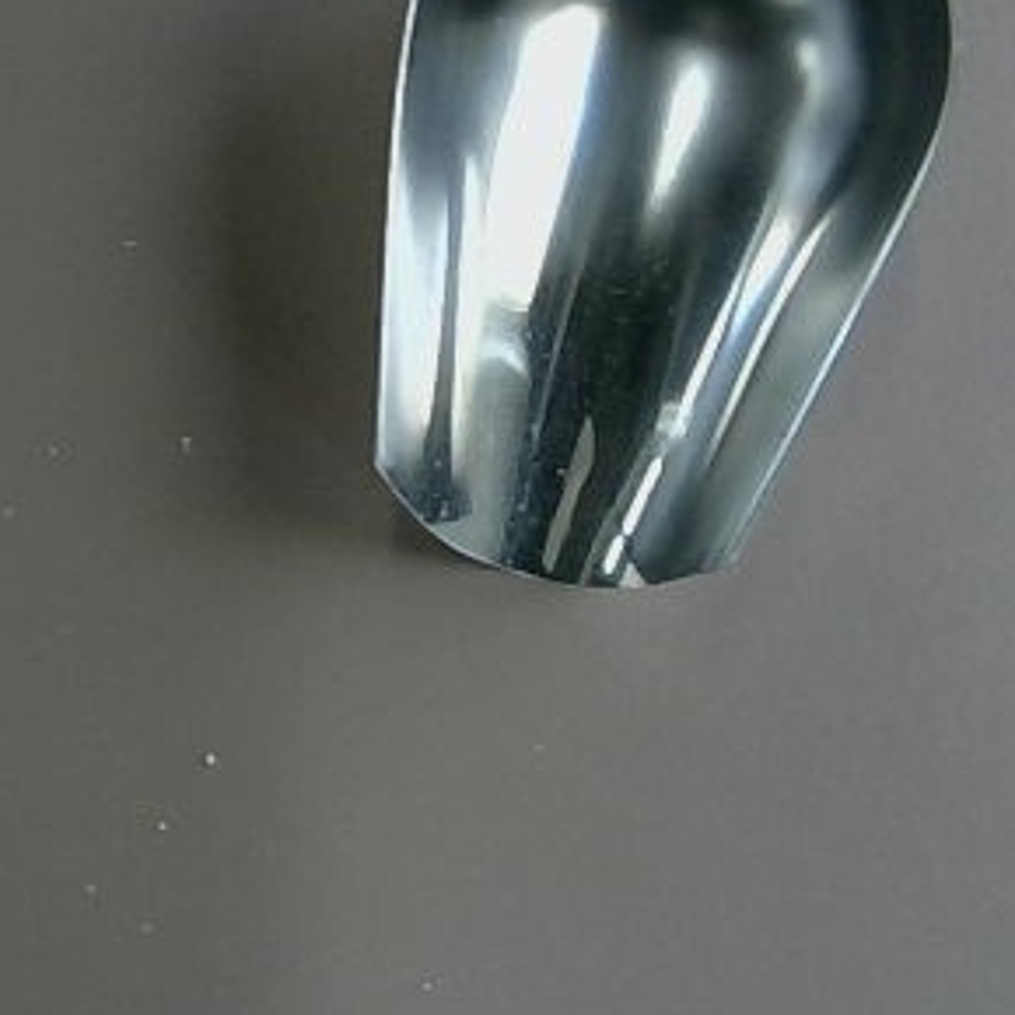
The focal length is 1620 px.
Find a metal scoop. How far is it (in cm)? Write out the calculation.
Position in the image: (677, 50)
Endpoints: (403, 53), (935, 119)
Size in the image = sqrt((935 - 403)^2 + (119 - 53)^2) = 536 px
Physical size: about 10.2 cm
Depth = focal length * physical size / size in the image = 1620 * 10.2 / 536 = 30.8 cm
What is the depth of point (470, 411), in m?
0.31
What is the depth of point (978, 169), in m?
0.32
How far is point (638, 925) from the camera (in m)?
0.32
